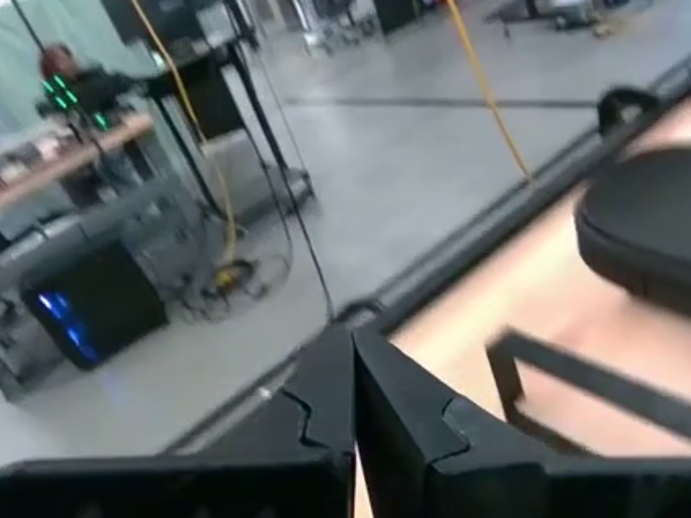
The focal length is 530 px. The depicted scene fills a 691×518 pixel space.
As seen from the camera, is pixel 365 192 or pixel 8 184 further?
pixel 365 192

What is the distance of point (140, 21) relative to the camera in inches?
93.69

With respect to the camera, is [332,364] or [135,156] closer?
[332,364]

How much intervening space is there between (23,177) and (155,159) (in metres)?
0.687

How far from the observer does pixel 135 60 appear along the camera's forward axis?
2872 millimetres

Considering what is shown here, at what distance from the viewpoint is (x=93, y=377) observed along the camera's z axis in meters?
2.233

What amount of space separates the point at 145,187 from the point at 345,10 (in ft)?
13.622

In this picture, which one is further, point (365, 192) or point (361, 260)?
point (365, 192)

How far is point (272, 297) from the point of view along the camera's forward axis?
7.600 ft

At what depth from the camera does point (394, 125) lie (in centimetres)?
362.3

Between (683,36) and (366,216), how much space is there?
2231mm

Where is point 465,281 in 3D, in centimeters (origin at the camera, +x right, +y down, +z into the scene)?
(11.2, 2.1, 50.9)

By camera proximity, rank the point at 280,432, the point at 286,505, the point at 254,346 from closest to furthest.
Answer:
the point at 286,505
the point at 280,432
the point at 254,346

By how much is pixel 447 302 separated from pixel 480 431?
432mm

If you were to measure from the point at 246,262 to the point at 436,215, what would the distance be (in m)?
0.941

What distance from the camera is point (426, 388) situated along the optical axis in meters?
0.077

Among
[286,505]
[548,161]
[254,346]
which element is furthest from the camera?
[548,161]

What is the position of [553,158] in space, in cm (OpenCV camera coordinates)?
(98.2, -48.0, 257.7)

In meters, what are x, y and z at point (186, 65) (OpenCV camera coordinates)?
(-0.791, -0.959, 2.534)

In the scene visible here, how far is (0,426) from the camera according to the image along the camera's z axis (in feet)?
7.048

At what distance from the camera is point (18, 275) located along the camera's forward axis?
2.290 meters

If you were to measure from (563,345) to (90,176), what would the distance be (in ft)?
9.201

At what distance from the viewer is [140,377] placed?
6.967ft
